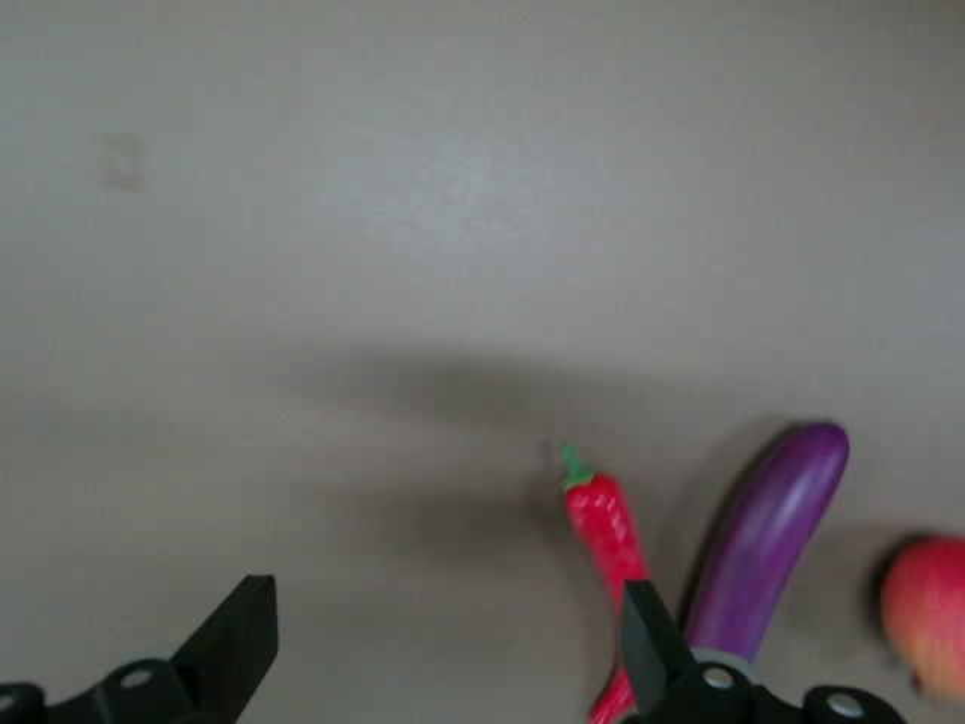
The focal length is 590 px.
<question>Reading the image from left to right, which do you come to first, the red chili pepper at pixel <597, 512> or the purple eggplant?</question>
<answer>the red chili pepper</answer>
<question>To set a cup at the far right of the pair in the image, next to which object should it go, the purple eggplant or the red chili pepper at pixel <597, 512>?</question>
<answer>the purple eggplant</answer>
